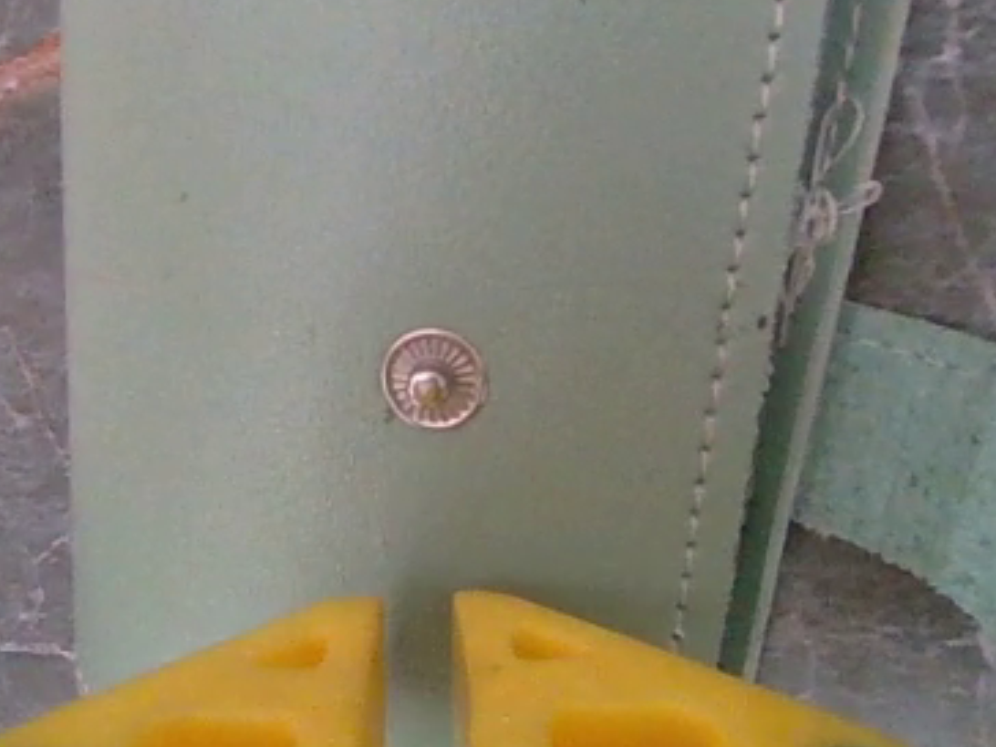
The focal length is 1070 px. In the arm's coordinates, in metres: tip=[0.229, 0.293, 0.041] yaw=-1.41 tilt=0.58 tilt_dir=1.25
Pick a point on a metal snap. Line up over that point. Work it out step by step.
Metal snap: at (433, 378)
Spot straight below the gripper: (430, 624)
Gap right in the picture ~ 0.001 m
Gap up in the picture ~ 0.023 m
Picture right, in the arm's axes = (cos(yaw), sin(yaw)) = (cos(-1.41), sin(-1.41)) = (0.160, -0.987)
Picture up, in the arm's axes = (-sin(yaw), cos(yaw)) = (0.987, 0.160)
Move = gap right * picture right + gap up * picture up = 0.001 * (0.160, -0.987) + 0.023 * (0.987, 0.160) = (0.023, 0.003) m
Goal = tip + move = (0.229, 0.293) + (0.023, 0.003) = (0.252, 0.296) m
Length of the move = sqrt(0.023**2 + 0.003**2) = 0.023 m
Lined up before the move (within 0.02 m)? 0.023 >= 0.02, so no
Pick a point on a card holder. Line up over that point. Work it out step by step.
Card holder: at (428, 110)
Spot straight below the gripper: (430, 624)
Gap right in the picture ~ 0.000 m
Gap up in the picture ~ 0.046 m
Picture right, in the arm's axes = (cos(yaw), sin(yaw)) = (cos(-1.41), sin(-1.41)) = (0.160, -0.987)
Picture up, in the arm's axes = (-sin(yaw), cos(yaw)) = (0.987, 0.160)
Move = gap right * picture right + gap up * picture up = 0.000 * (0.160, -0.987) + 0.046 * (0.987, 0.160) = (0.045, 0.007) m
Goal = tip + move = (0.229, 0.293) + (0.045, 0.007) = (0.274, 0.300) m
Length of the move = sqrt(0.045**2 + 0.007**2) = 0.046 m
Lined up before the move (within 0.02 m)? 0.046 >= 0.02, so no
